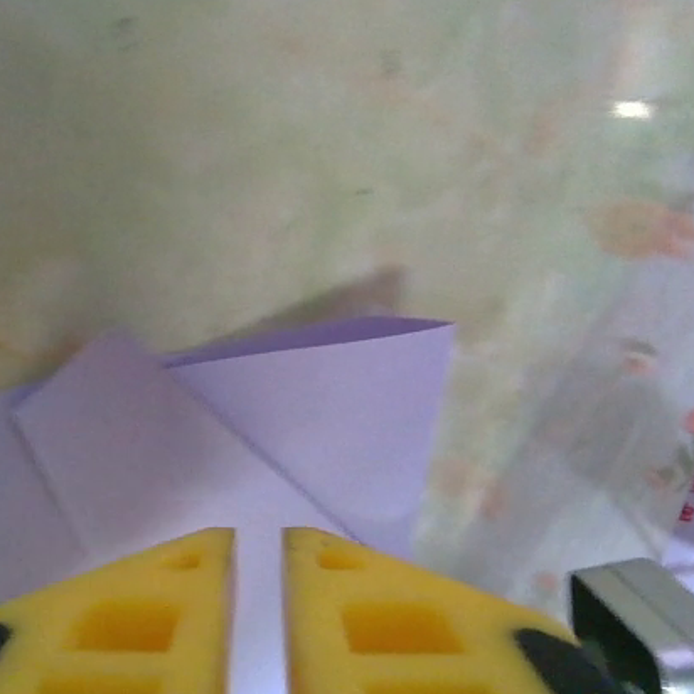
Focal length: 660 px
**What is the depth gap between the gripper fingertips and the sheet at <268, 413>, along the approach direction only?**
Approx. 0.3 inches.

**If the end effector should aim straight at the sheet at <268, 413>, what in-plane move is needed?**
0.1 inches to the right, 0.5 inches up.

